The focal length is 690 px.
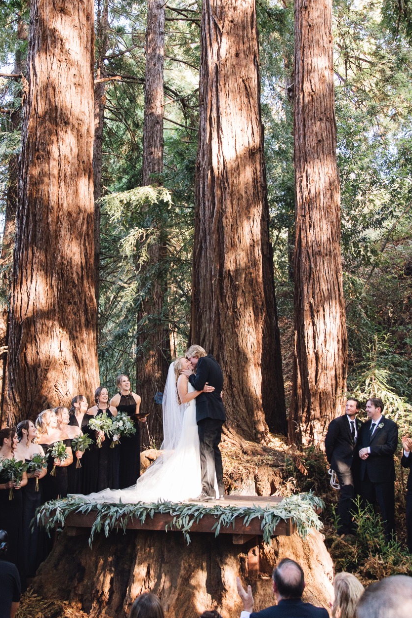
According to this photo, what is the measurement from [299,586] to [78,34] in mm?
7864

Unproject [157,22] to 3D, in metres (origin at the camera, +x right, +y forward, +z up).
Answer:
(-1.20, 16.94, 7.11)

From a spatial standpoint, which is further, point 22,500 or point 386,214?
point 386,214

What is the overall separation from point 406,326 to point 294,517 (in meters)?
10.0

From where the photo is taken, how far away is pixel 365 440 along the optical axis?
9.53 meters

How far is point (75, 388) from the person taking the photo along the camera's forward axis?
28.7 ft

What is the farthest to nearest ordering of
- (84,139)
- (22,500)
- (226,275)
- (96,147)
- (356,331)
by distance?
(96,147), (356,331), (226,275), (84,139), (22,500)

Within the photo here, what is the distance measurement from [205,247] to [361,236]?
21.1 feet

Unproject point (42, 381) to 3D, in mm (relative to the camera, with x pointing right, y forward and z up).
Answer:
(-2026, 8549, -893)

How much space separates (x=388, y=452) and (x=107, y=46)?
15.3 meters

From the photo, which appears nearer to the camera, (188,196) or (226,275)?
(226,275)

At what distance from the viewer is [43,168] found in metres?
8.93

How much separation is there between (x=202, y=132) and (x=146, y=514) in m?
6.85

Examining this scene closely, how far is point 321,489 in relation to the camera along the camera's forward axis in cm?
1015

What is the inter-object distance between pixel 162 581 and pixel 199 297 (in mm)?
5256

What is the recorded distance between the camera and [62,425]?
817 cm

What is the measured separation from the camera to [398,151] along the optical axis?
17237 mm

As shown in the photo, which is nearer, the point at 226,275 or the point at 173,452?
the point at 173,452

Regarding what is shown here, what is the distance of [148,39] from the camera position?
1698 cm

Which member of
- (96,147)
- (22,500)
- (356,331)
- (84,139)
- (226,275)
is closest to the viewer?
(22,500)

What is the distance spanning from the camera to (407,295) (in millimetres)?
16670

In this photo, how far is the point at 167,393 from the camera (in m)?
8.95

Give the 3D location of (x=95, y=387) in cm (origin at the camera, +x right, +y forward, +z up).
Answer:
(-145, 906, -102)
